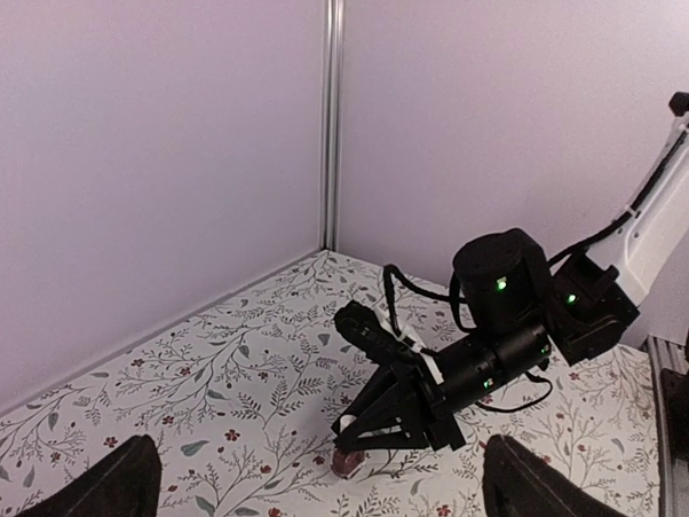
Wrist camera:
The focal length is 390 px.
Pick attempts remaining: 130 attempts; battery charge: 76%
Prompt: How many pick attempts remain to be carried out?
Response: 130 attempts

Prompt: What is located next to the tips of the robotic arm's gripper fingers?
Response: A small reddish object is next to the tips of the gripper fingers.

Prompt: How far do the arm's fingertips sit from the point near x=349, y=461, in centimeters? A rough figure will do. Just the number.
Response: 27

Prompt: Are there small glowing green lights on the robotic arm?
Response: Yes, there are.

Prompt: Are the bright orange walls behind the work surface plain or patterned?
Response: The walls are plain, but pale lavender-white, not orange.

